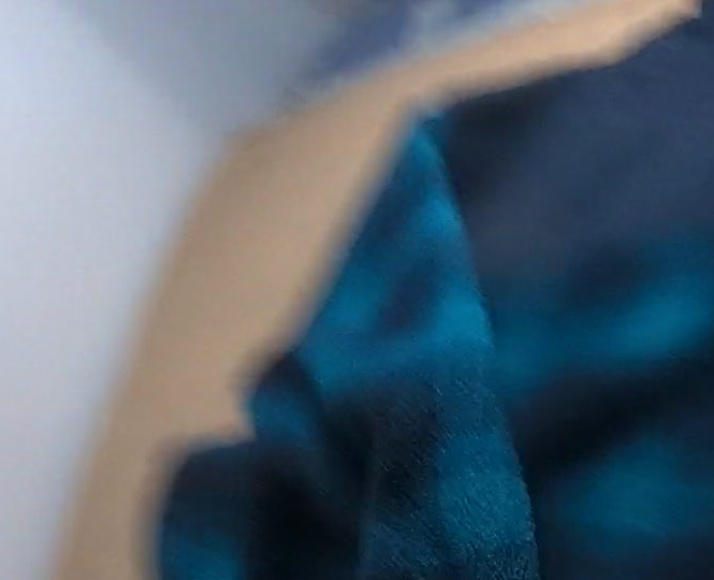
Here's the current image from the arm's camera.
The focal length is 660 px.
- camera depth of the point at (596,341): 194 mm
- range to the point at (224,196): 506 mm
- range to the point at (554,159): 264 mm
- camera-nearest of the point at (71,58) and the point at (374,84): the point at (374,84)
